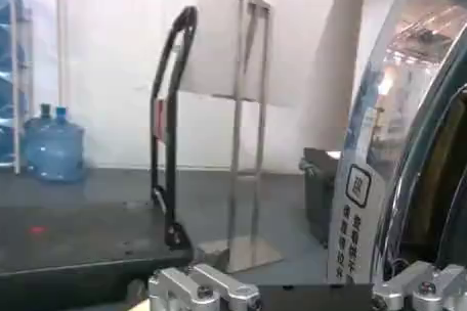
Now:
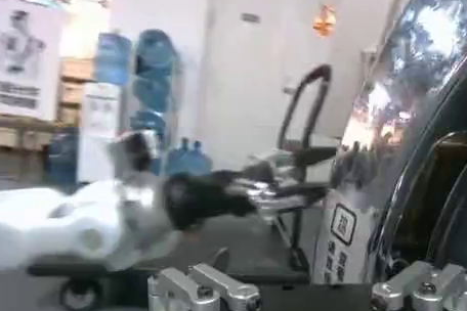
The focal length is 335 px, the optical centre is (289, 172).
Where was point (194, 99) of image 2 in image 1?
[50, 55]
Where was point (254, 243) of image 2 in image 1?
[128, 223]
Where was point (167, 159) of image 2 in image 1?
[22, 131]
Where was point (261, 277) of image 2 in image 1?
[131, 263]
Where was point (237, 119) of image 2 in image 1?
[111, 79]
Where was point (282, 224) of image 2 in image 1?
[162, 196]
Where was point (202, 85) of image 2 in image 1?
[59, 37]
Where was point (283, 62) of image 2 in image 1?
[161, 12]
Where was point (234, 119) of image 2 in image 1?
[107, 79]
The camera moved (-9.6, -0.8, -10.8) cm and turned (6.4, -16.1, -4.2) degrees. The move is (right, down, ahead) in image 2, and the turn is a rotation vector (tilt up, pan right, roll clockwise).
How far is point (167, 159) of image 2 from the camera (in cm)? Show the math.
Same point in image 1: (22, 131)
Lens distortion: too large to triangulate
Depth ≈ 297.1 cm
